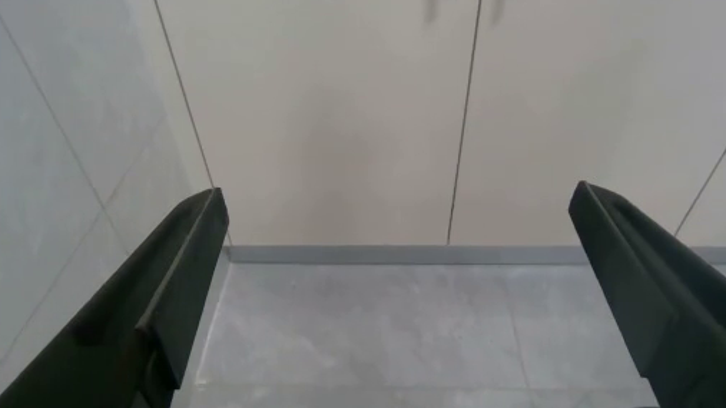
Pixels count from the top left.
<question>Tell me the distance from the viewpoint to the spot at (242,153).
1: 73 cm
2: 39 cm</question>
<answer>1</answer>
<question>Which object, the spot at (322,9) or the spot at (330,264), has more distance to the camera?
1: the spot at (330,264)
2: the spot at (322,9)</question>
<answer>1</answer>
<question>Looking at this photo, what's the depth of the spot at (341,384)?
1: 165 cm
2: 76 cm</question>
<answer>2</answer>
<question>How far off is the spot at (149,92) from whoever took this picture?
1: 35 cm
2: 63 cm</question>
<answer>2</answer>
